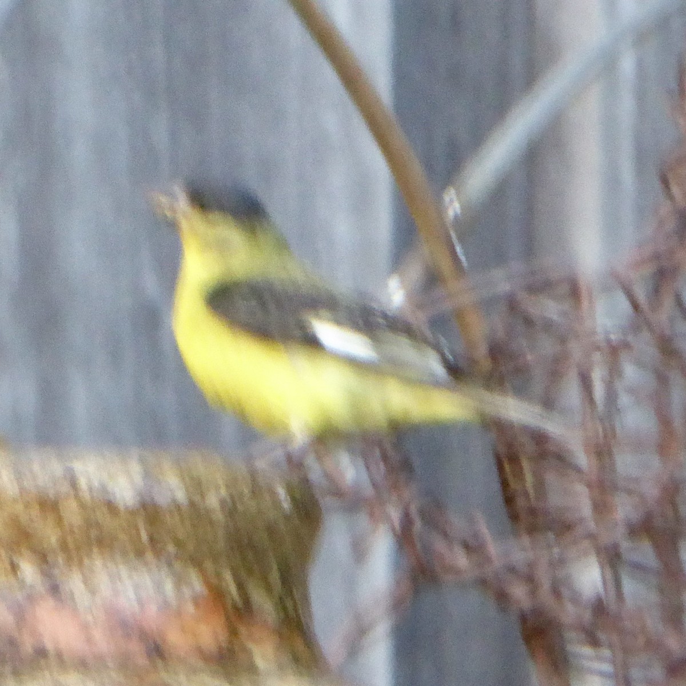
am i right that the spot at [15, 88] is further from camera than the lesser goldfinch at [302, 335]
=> Yes.
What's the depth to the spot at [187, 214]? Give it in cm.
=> 41.3
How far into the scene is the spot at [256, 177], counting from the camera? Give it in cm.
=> 44.8
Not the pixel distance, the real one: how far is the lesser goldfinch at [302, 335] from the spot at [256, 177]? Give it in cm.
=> 10.0
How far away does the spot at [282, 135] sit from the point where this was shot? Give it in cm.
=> 43.9
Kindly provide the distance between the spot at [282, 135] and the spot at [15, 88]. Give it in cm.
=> 7.3
